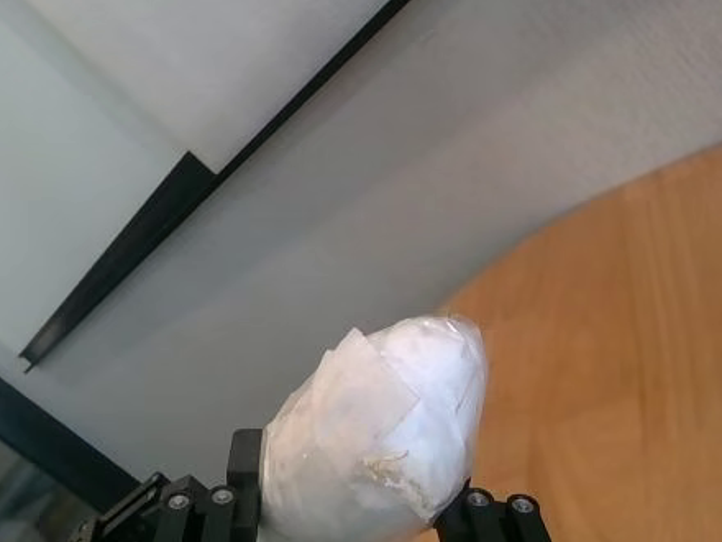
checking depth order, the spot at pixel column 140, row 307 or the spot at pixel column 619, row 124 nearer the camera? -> spot at pixel column 619, row 124
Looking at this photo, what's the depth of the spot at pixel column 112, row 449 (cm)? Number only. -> 215.7
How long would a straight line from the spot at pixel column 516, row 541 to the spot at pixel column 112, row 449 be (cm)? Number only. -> 227.8
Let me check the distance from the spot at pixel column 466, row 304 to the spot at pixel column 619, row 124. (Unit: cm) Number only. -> 20.7
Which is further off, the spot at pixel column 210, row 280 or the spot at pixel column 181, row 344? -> spot at pixel column 181, row 344
